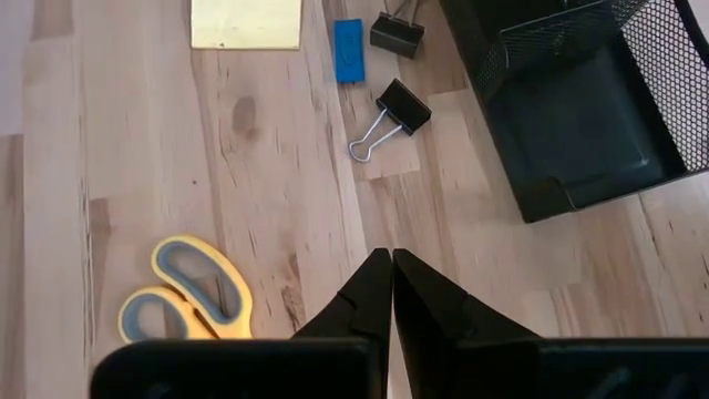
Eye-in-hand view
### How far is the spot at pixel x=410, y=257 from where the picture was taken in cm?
9.7 centimetres

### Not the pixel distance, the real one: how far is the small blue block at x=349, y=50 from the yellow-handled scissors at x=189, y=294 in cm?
18.7 centimetres

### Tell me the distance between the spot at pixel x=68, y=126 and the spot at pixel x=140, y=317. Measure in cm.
14.2 centimetres

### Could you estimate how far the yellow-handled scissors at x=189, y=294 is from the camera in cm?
21.8 centimetres

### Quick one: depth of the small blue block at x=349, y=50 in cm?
24.1 centimetres

